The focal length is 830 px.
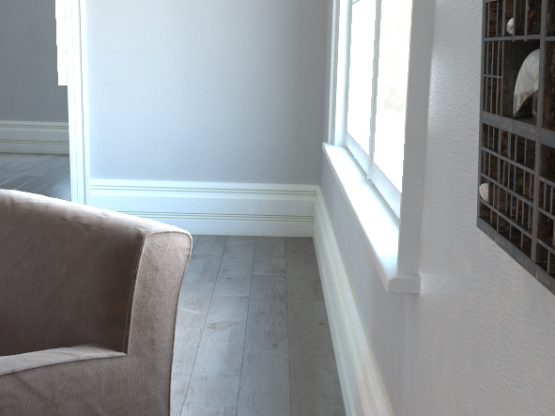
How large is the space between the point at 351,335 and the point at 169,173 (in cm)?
298

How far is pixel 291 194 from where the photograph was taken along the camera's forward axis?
222 inches

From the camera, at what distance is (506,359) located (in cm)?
107

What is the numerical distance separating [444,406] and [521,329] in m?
0.48

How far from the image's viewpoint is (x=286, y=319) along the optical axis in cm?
389

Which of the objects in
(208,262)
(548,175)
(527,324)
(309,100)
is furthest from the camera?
(309,100)

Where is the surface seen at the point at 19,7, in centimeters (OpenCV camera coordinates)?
(-281, -219, 936)

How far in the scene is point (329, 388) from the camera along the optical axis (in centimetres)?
310

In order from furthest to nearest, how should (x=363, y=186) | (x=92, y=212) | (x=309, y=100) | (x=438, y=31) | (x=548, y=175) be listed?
(x=309, y=100), (x=363, y=186), (x=92, y=212), (x=438, y=31), (x=548, y=175)

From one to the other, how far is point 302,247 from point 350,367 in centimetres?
264

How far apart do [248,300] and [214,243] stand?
1.26 m

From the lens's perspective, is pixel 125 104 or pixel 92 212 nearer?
pixel 92 212

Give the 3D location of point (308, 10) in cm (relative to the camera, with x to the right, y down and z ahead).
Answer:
(20, -127, 543)

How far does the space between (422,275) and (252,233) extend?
3.98m

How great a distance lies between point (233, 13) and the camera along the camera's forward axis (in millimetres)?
5430

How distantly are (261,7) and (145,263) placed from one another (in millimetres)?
3671

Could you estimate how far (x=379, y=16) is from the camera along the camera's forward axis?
2866 mm

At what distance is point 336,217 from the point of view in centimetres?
409

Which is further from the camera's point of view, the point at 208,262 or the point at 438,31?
the point at 208,262

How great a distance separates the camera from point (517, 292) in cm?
103

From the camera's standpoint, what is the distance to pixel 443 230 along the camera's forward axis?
4.91ft

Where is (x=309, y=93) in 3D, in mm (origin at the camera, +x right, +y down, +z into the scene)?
(213, -753, 5523)

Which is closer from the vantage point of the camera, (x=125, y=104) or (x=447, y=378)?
(x=447, y=378)
